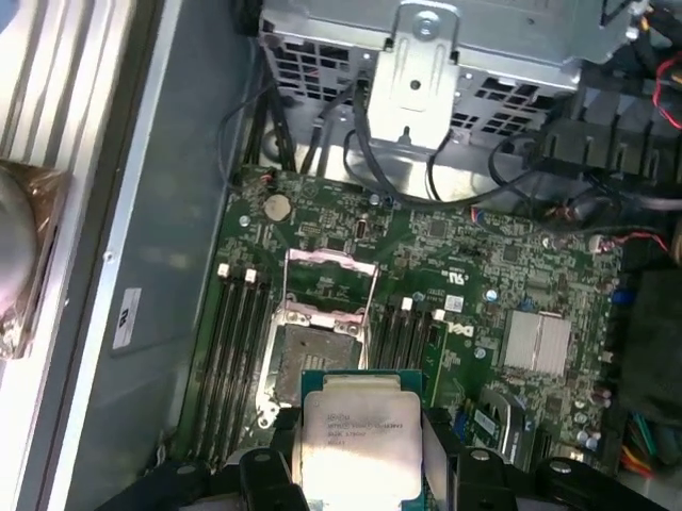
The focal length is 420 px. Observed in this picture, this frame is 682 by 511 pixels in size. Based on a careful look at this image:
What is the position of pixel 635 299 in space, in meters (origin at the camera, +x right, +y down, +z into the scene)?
(0.208, 0.028, 0.292)

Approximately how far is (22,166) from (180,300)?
0.193 m

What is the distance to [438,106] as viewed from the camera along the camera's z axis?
24.5 cm

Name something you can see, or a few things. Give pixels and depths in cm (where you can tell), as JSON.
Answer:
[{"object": "board", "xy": [469, 289], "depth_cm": 31.9}, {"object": "cpu", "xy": [357, 431], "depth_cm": 15.2}, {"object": "cover", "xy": [326, 259]}]

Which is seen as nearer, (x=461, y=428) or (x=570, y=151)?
(x=570, y=151)

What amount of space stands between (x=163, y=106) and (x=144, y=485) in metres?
0.155

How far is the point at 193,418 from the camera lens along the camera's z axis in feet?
1.030

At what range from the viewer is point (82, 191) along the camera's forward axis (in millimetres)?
352

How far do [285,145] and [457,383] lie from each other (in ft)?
0.747

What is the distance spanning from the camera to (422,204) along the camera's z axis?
12.34 inches

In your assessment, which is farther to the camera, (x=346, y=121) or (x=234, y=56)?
(x=346, y=121)

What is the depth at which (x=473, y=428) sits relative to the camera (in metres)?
0.285

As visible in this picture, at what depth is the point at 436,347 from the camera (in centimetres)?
29.1

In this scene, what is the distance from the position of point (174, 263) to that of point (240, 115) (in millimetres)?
131

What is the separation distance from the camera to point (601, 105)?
9.71 inches

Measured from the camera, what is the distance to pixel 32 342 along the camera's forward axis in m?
0.346

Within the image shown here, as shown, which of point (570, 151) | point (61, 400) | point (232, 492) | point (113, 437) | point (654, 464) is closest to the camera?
point (232, 492)

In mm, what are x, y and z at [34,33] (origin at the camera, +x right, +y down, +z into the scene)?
(-257, -192, 354)
